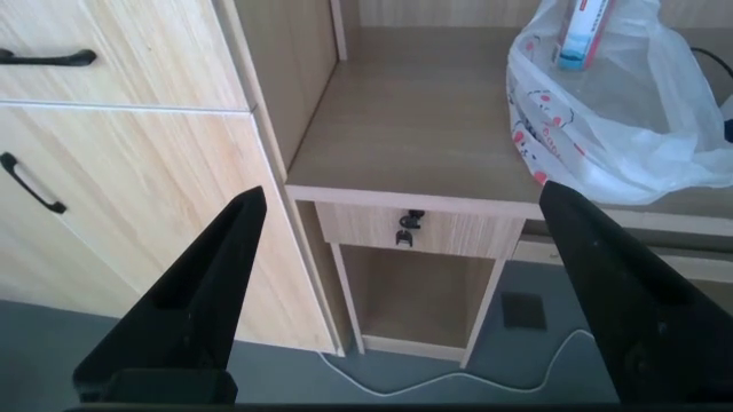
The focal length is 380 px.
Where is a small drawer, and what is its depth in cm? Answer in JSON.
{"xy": [462, 235], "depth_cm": 48.9}
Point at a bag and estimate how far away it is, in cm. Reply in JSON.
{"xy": [620, 133], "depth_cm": 32.8}
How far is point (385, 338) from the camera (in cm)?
85.7
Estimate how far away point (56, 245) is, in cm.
69.8
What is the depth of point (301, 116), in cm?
49.9
